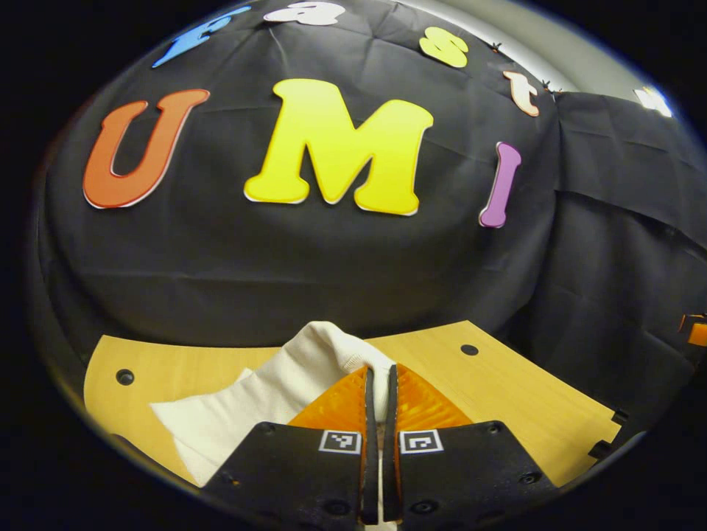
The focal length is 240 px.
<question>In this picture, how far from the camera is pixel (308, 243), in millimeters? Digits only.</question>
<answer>435</answer>
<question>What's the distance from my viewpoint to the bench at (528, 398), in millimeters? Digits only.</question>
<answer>319</answer>
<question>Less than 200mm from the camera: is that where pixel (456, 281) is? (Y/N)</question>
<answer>N</answer>
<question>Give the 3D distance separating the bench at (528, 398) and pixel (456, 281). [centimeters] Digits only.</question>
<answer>40.5</answer>
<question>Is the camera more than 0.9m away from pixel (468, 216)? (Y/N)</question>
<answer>N</answer>
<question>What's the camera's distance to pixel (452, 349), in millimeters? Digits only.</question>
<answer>526</answer>
